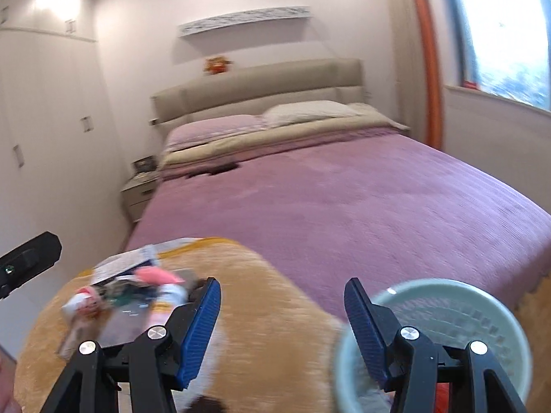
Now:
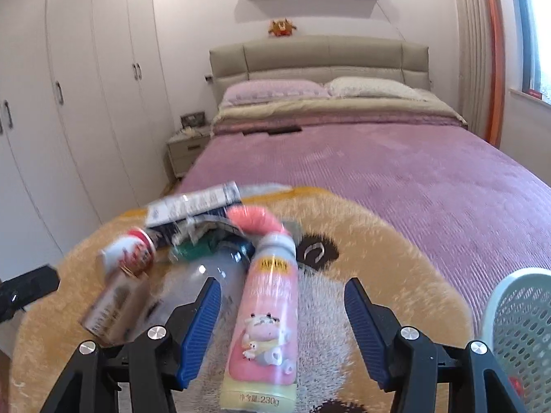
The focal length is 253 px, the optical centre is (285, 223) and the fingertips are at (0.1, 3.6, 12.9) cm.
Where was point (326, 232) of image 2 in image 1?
[213, 275]
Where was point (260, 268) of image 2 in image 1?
[155, 310]
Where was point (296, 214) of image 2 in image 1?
[195, 262]
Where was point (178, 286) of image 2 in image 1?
[114, 326]
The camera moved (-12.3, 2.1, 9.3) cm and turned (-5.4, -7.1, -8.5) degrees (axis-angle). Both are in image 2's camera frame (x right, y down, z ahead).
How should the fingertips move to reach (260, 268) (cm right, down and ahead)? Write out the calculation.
Match in image 1: (155, 310)
Lens distortion: too large to triangulate
Depth by eye ≈ 21.4 cm
Right of the camera = (x - centre x) * depth / focal length = (260 - 285) * 21.4 / 253 = -2.1 cm
Down from the camera = (y - centre y) * depth / focal length = (268 - 223) * 21.4 / 253 = 3.8 cm
From the fingertips = (right, down, depth) - fingertips = (-2.1, 3.8, 21.4) - (0.1, 3.6, 12.9) = (-2.2, 0.2, 8.5) cm
Between the fingers? no
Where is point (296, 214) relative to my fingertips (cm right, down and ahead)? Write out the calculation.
Match in image 1: (195, 262)
Lens distortion: too large to triangulate
Depth by eye ≈ 32.9 cm
Right of the camera = (x - centre x) * depth / focal length = (296 - 285) * 32.9 / 253 = 1.4 cm
Down from the camera = (y - centre y) * depth / focal length = (214 - 223) * 32.9 / 253 = -1.2 cm
From the fingertips = (right, down, depth) - fingertips = (1.4, -1.2, 32.9) - (0.1, 3.6, 12.9) = (1.3, -4.8, 20.0) cm
Between the fingers? no
